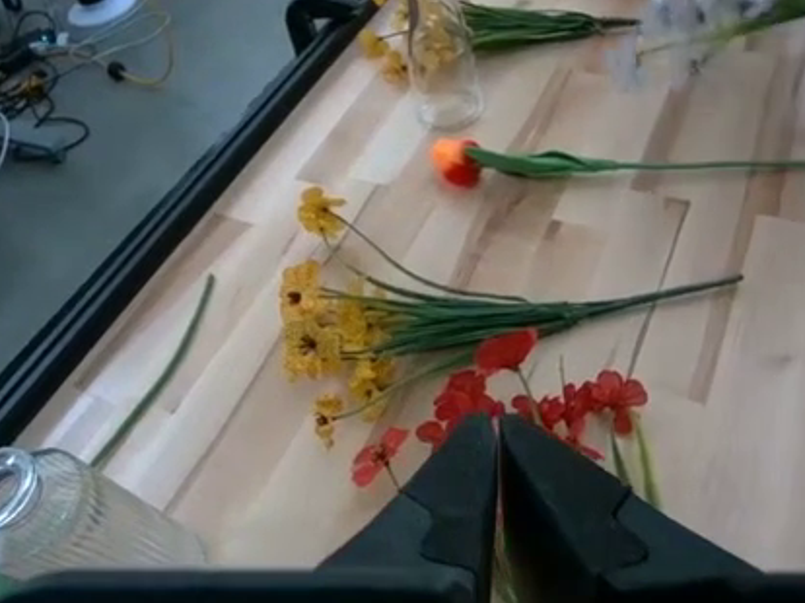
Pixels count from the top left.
Using the usual image convention with the origin at the top-left corner, which has a greater row index: the yellow blossom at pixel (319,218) or the vase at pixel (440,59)?
[A] the vase [B] the yellow blossom
-> [B]
If the image is cropped to the columns between its right edge and the vase's center, is the yellow blossom's center inside the crop?
[A] no [B] yes
-> [A]
From the camera's view, which side of the vase faces away from the yellow blossom, left or right, so a sideways reach there won't hit the yellow blossom?
[A] left [B] right
-> [B]
